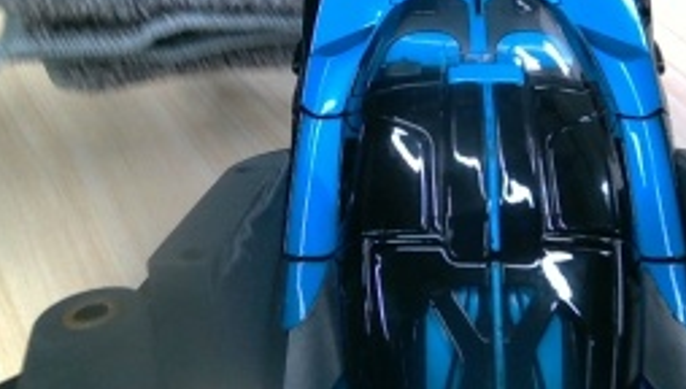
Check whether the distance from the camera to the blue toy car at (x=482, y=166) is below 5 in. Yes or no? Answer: Yes
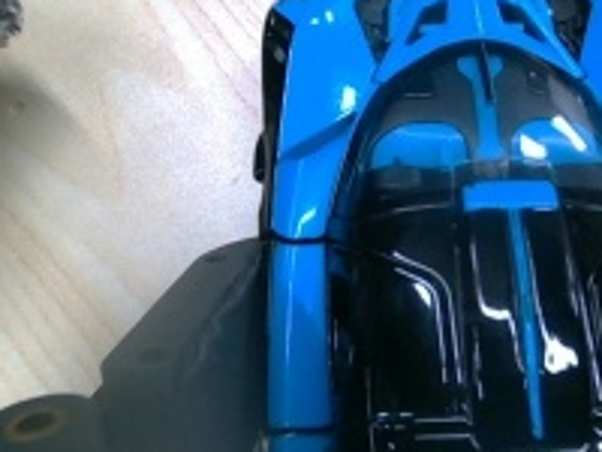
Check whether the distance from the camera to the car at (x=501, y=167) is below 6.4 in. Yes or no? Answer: Yes
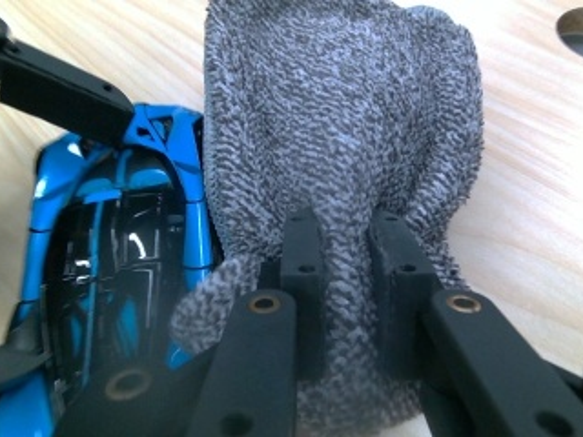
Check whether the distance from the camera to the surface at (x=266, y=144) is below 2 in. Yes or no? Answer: No
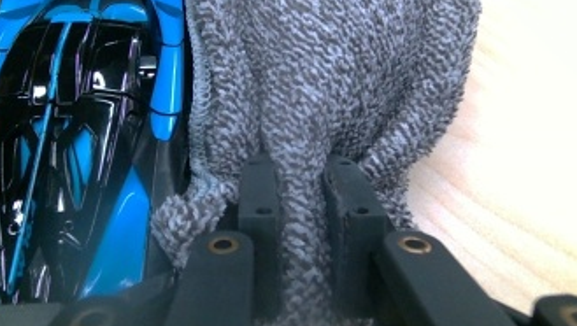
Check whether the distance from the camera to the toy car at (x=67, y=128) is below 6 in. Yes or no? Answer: Yes
